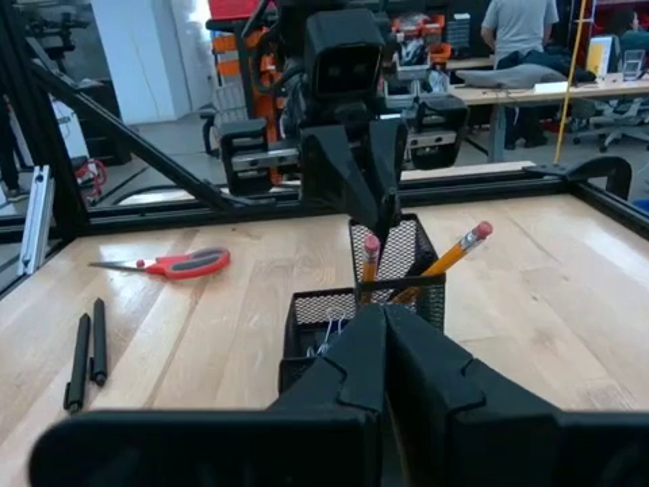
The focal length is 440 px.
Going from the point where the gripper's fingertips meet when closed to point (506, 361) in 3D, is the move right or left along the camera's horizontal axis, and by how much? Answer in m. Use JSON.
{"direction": "right", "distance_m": 0.121}

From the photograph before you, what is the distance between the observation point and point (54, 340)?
1.305 feet

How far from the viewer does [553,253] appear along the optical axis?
459 millimetres

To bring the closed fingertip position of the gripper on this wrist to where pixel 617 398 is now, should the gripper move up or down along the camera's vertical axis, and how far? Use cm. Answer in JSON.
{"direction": "down", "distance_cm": 8.2}

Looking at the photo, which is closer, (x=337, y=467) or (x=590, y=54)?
(x=337, y=467)

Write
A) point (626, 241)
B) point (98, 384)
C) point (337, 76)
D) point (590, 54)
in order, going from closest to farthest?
point (337, 76) → point (98, 384) → point (626, 241) → point (590, 54)

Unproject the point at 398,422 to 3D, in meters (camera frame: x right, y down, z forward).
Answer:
(0.015, 0.036, 0.087)

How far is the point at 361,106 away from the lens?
0.313 meters

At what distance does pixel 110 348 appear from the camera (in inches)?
14.98

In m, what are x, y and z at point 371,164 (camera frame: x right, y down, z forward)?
(0.032, -0.053, 0.296)

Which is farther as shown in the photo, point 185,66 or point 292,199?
point 185,66

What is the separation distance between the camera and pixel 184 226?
0.617 m

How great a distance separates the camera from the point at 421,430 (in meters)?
0.071

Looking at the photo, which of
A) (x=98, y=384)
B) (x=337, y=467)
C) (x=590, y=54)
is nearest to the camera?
(x=337, y=467)

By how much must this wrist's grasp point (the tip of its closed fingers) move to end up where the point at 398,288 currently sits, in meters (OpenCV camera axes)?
(0.032, 0.009, 0.163)

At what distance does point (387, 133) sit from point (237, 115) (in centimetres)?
231.4

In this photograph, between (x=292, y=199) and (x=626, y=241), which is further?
(x=292, y=199)

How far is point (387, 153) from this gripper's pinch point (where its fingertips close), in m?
0.204

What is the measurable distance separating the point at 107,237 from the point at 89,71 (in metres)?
4.551

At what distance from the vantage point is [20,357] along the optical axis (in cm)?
37.9

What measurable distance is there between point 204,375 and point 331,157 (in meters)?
0.191

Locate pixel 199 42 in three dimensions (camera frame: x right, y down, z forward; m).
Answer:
(-1.340, -2.156, 4.754)

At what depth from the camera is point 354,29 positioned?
284 mm

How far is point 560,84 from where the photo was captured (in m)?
2.111

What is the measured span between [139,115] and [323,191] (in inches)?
192.01

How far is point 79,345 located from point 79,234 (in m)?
0.291

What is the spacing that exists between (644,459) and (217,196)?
61.0cm
